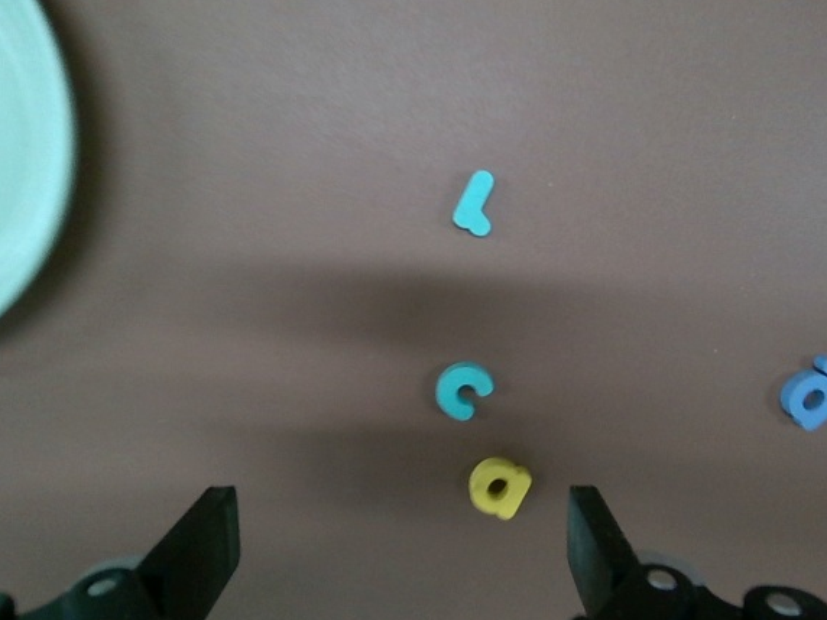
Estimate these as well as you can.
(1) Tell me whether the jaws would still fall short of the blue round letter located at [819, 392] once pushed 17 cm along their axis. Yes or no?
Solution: No
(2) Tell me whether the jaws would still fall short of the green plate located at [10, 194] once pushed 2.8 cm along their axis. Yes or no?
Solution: Yes
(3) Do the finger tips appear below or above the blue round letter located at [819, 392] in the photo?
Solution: The finger tips appear below the blue round letter located at [819, 392] in the photo.
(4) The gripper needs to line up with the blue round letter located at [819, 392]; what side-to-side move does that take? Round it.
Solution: Around 19 cm right.
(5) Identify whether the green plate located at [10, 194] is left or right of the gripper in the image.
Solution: The green plate located at [10, 194]? left.
